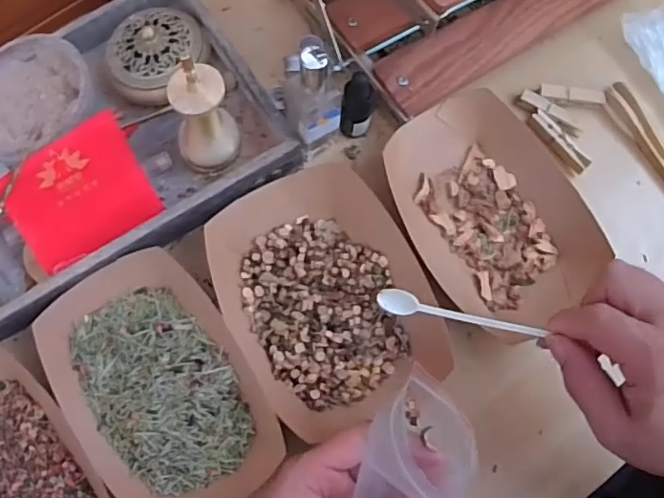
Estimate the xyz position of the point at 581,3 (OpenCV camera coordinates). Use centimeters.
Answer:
(21.3, -19.5, 42.9)

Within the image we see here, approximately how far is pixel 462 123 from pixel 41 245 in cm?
30.9

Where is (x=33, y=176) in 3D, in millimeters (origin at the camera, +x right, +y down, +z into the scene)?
(-190, -41, 340)

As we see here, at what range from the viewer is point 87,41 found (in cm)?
40.2

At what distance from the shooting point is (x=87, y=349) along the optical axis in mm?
367

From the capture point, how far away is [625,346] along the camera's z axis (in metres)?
0.263

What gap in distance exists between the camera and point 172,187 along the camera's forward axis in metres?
0.406

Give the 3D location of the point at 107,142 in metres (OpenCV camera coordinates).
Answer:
(-0.144, -0.066, 0.356)

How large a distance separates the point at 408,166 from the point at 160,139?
18.2cm

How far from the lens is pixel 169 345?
0.371 m

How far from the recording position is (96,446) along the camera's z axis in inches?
13.54

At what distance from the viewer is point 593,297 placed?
0.297 metres

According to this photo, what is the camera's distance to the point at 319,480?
12.19 inches

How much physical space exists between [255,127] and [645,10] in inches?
14.76

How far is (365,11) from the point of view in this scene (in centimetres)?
41.8
